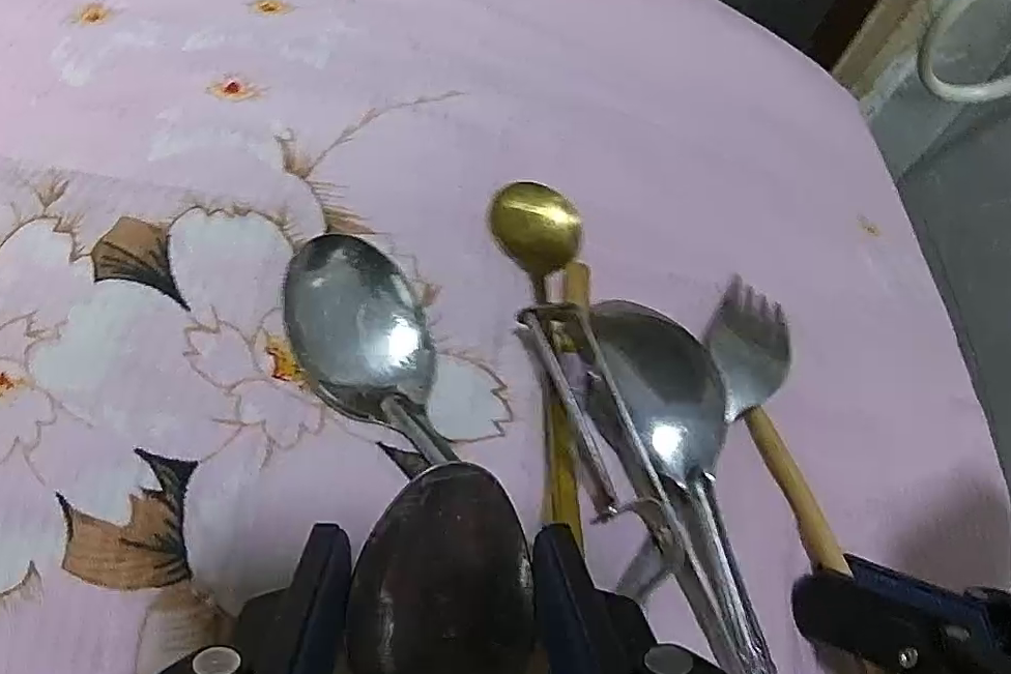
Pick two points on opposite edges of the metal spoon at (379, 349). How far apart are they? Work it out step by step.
True span ≈ 3.0 cm
Opposite edges: (313, 387), (426, 324)
Span in the image = √((426 − 313)² + (387 − 324)²) = 129 px
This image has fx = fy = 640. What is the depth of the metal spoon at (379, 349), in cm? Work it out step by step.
Distance from the camera = focal length × true span / span in the image = 640 × 3.0 / 129 = 14.9 cm
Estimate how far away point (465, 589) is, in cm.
10.9
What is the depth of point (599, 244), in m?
0.185
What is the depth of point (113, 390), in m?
0.132
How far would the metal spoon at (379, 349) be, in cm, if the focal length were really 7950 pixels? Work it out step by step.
Distance from the camera = focal length × true span / span in the image = 7950 × 3.0 / 129 = 184.9 cm
